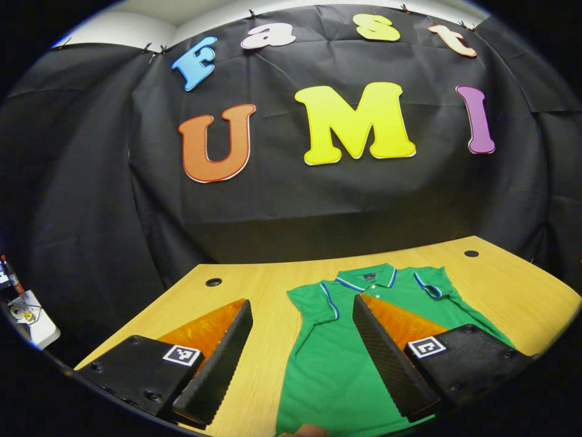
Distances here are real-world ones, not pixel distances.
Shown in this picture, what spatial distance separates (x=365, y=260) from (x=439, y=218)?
0.311 metres

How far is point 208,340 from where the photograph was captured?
81mm

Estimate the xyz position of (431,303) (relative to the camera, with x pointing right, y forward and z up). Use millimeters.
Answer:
(301, 300, -210)

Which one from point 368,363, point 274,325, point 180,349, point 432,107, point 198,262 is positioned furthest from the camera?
point 198,262

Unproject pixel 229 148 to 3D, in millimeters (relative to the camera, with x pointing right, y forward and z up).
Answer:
(-212, 599, 268)

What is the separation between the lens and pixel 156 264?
697mm

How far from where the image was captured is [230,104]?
56.8 centimetres

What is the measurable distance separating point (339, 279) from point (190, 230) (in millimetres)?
561

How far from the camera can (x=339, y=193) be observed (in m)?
0.561

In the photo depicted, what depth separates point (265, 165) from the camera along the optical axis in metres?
0.588

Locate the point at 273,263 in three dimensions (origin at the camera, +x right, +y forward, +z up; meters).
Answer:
(-0.064, 0.656, -0.175)

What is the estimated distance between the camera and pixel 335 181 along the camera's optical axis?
1.824 ft

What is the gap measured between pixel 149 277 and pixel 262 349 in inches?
26.46

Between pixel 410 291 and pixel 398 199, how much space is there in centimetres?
31.1

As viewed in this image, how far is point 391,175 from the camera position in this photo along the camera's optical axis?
513 mm

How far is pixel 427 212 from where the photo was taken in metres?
0.522

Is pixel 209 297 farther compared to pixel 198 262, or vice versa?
pixel 198 262

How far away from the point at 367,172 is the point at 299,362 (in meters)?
0.561

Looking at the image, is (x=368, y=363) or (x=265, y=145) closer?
(x=368, y=363)

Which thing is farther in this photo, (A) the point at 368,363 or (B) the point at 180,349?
(A) the point at 368,363

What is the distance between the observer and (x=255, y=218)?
2.046 feet

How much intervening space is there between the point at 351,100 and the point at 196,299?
0.816 m

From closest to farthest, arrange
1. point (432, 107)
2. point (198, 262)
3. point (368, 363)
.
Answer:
point (368, 363)
point (432, 107)
point (198, 262)
